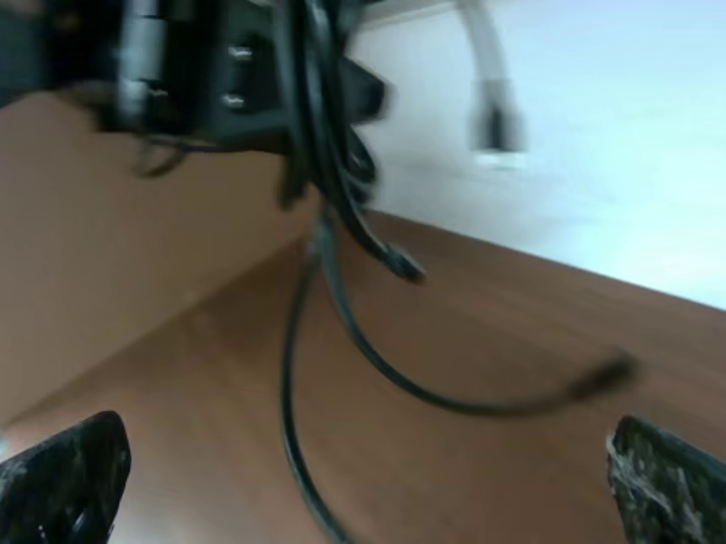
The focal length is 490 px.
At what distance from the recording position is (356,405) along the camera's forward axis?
61.4cm

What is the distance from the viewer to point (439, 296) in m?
0.740

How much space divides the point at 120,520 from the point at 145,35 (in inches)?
23.25

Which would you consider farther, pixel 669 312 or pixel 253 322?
pixel 253 322

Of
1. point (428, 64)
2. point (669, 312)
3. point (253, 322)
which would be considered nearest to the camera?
point (669, 312)

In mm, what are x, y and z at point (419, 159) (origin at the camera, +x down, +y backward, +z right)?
(-194, -845, 98)

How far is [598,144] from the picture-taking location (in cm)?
54.8

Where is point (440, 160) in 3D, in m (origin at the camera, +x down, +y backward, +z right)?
(-0.182, -0.800, 0.128)

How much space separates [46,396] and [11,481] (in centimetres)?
101.6

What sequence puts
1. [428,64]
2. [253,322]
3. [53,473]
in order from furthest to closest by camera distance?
[253,322]
[428,64]
[53,473]

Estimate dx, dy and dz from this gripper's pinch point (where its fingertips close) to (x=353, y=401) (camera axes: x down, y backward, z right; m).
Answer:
(0.129, -0.529, -0.013)

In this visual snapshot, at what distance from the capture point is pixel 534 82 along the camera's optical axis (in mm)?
569

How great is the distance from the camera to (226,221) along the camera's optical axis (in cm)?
101.1

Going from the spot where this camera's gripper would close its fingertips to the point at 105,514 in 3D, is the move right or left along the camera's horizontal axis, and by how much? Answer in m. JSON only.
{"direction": "left", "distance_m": 0.047}

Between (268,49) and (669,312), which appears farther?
(669,312)

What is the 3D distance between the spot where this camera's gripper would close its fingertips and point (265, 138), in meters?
0.181

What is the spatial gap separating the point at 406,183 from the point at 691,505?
879 millimetres

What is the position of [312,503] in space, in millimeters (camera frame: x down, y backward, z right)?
(244, -516, -53)

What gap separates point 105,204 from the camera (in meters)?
0.882

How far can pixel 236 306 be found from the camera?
946mm

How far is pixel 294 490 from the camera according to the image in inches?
21.28

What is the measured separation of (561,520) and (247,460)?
1.198ft

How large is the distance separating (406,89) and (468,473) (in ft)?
1.857

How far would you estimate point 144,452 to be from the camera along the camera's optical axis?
27.03 inches

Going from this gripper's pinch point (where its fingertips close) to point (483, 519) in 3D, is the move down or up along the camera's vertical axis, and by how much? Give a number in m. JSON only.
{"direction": "down", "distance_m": 0.189}

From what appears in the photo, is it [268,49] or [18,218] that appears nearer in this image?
[268,49]

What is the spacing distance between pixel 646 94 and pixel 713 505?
0.511 metres
